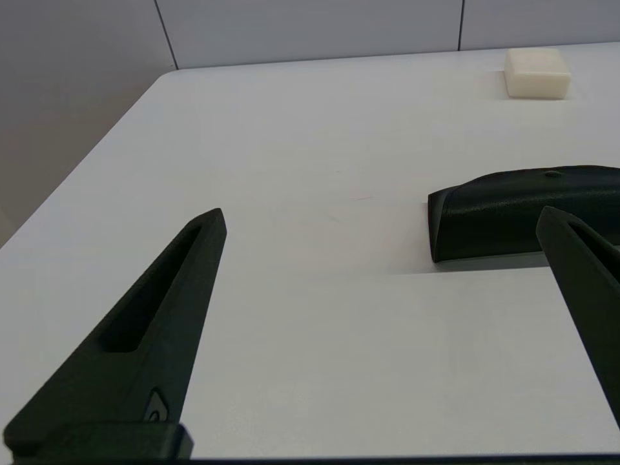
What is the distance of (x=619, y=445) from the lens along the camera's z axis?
0.165 m

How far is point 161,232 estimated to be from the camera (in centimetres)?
33.3

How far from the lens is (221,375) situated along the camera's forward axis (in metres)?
0.228

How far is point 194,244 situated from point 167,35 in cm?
58.8

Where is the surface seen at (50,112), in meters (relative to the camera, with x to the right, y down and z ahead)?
(-0.400, -0.185, 0.691)

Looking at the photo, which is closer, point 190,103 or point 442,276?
point 442,276

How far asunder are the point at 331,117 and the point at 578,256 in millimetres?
383

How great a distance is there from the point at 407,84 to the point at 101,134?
0.499 metres

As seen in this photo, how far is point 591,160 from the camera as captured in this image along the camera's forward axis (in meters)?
0.330

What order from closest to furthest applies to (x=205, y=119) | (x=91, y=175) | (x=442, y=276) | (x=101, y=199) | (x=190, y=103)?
(x=442, y=276)
(x=101, y=199)
(x=91, y=175)
(x=205, y=119)
(x=190, y=103)

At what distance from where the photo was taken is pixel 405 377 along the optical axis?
210 mm

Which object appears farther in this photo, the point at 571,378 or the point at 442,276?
the point at 442,276

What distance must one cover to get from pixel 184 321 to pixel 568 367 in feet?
0.648

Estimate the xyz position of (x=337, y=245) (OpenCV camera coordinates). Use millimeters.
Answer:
(20, 9, 293)

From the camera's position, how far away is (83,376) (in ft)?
0.236

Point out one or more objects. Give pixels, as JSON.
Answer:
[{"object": "glasses case", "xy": [582, 210]}]

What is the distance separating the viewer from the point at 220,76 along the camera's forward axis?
1.921ft

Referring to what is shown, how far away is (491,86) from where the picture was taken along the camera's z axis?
18.37 inches
